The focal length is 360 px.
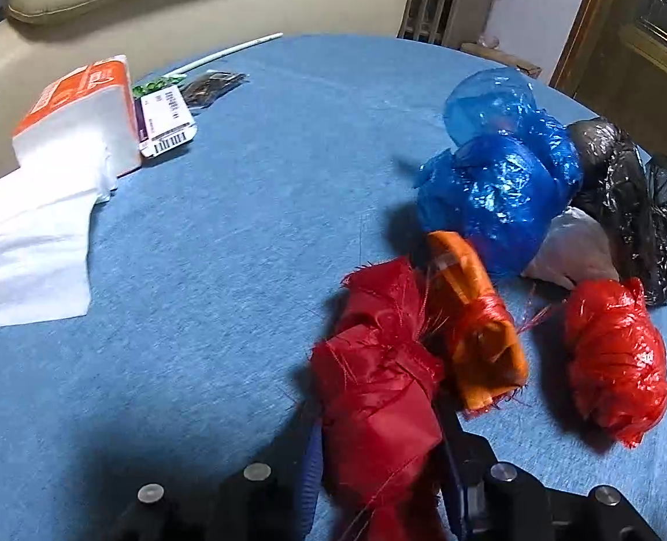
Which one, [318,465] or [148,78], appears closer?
[318,465]

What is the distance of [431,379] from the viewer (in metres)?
0.105

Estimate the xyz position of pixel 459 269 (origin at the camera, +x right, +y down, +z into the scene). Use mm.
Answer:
(46, -1, 126)

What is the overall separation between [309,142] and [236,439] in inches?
8.20

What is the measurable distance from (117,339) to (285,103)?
25.1cm

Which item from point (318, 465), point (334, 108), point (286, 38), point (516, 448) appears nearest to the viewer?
point (318, 465)

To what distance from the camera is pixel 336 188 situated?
0.216 m

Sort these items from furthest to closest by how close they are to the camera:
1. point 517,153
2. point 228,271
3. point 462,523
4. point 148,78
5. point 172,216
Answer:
point 148,78
point 172,216
point 228,271
point 517,153
point 462,523

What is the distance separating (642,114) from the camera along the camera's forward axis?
152.0cm

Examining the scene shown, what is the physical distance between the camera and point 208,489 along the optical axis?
4.07 inches

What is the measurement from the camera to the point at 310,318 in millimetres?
153

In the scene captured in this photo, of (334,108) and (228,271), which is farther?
(334,108)

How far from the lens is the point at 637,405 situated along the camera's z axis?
0.093m

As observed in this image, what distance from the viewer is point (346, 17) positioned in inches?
24.31

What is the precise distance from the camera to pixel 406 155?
0.823ft

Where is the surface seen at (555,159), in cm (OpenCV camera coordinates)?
(10.5, -5.8, 14.3)

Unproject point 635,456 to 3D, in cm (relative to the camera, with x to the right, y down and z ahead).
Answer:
(14.7, 8.7, 10.8)

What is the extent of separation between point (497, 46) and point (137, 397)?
8.770 feet

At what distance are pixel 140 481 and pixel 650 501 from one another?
23.1cm

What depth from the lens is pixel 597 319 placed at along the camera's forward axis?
0.118 meters

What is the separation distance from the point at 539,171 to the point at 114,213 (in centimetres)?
24.1

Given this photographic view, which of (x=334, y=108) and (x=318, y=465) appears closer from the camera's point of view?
(x=318, y=465)

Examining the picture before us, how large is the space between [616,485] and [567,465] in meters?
0.033
